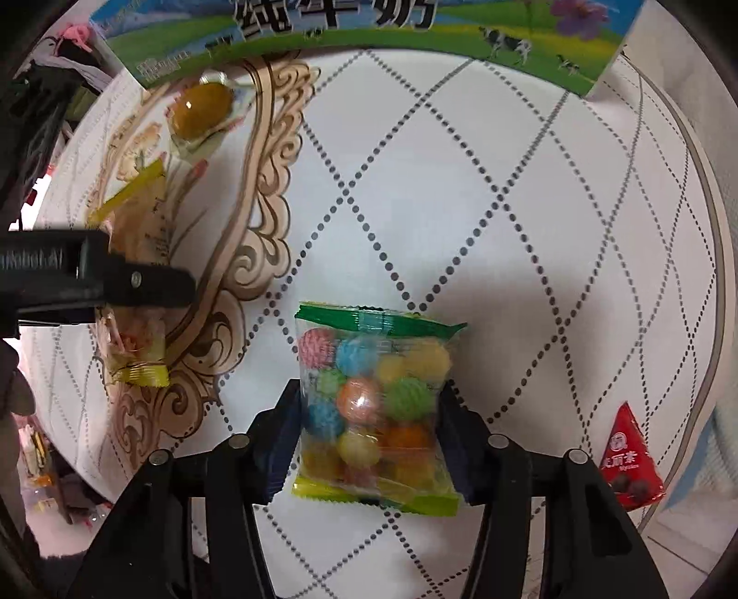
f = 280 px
Prompt: Is the surface at 302,196 nearer the camera than the surface at 371,458, or is it the reverse?
Response: In this photo, of the surface at 302,196 and the surface at 371,458, the one closer to the camera is the surface at 371,458.

Prompt: distance camera the surface at 351,451
Use cm. Roughly is fine.
Response: From the viewpoint of this photo, the surface at 351,451 is 8 centimeters away.

Prompt: Give me the depth of the surface at 434,533. Use cm. Roughly is fine.
Response: The surface at 434,533 sits 10 centimeters from the camera.

Prompt: Along the viewing direction, how far away is the surface at 478,405 (cm)? Roughly is fine.
Response: The scene depth at the surface at 478,405 is 10 centimeters.

Prompt: How far would I have to move to get from the surface at 537,298 to the surface at 371,458 in a straight line (cm)? Roughly is fine.
Response: From the surface at 537,298 to the surface at 371,458 it is 8 centimeters.

Prompt: Find the distance between the surface at 484,146 and the camera. Use cm. Roughly is fine.
Response: The distance between the lens and the surface at 484,146 is 10 centimeters.

Prompt: Looking at this photo, what's the depth of the surface at 537,298 (cm)? Roughly is fine.
Response: From the lens, the surface at 537,298 is about 10 centimeters away.

